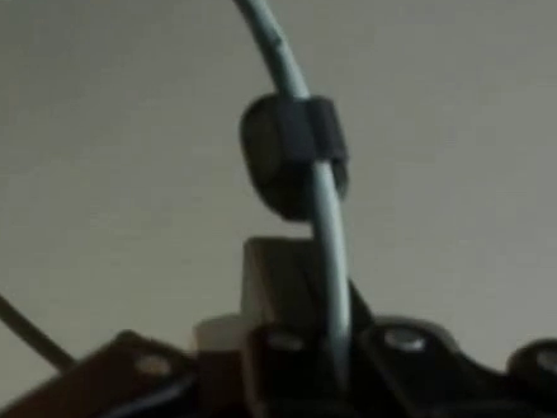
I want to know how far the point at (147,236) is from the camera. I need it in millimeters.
It's roughly 874 mm from the lens.
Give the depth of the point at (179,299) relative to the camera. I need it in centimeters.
87 cm from the camera.
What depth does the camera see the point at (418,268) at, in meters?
0.88 m, roughly.
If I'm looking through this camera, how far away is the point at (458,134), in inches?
It's 36 in away.
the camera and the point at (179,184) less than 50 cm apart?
Nope.
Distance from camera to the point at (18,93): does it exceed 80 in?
Nope.
